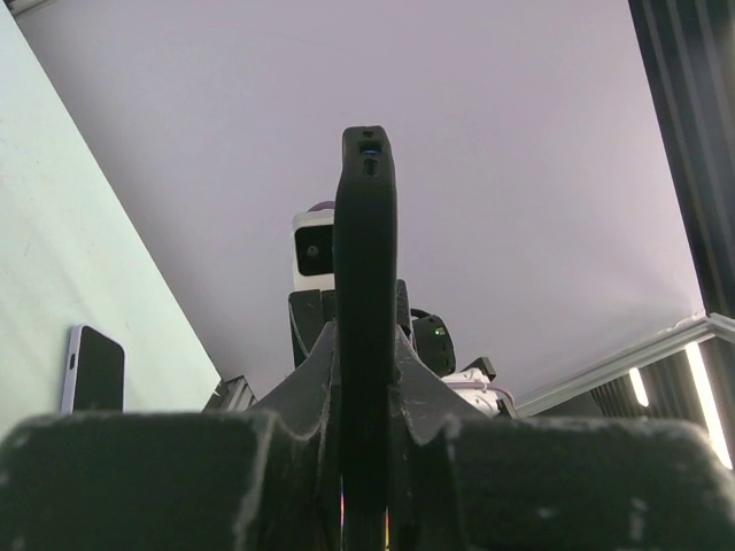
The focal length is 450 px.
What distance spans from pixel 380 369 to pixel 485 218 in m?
0.806

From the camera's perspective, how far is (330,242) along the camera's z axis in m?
0.316

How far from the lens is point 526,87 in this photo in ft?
2.642

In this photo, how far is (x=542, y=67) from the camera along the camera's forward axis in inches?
31.43

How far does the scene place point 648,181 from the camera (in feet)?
2.846

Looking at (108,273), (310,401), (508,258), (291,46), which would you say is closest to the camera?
(310,401)

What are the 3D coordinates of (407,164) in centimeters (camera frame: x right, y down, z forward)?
(6.5, -21.0, 82.2)

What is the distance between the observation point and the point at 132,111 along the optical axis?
2.502ft

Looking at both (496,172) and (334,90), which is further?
(496,172)

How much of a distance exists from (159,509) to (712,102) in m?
2.774

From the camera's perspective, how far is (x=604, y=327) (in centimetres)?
94.0

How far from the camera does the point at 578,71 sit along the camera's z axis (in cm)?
80.5

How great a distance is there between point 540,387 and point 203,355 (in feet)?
2.265

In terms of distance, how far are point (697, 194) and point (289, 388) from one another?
9.581 feet

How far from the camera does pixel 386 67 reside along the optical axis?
77.8 cm

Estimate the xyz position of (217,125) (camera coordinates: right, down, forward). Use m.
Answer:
(-0.269, -0.268, 0.780)

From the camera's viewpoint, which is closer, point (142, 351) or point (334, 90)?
point (142, 351)

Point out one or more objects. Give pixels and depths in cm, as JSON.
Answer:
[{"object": "white-edged phone", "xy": [92, 367], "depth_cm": 48.9}, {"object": "case", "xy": [365, 229], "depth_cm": 8.9}]
